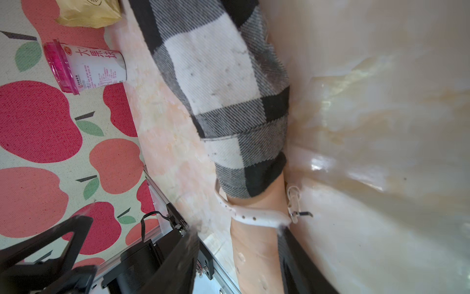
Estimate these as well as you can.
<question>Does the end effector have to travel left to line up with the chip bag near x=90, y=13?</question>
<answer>Yes.</answer>
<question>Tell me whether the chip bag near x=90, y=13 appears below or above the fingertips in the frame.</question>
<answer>Above.</answer>
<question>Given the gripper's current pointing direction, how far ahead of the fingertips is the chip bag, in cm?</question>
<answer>~29.6 cm.</answer>
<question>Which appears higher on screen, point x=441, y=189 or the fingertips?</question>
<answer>Point x=441, y=189.</answer>
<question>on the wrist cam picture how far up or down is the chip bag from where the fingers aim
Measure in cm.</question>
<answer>15.2 cm up.</answer>
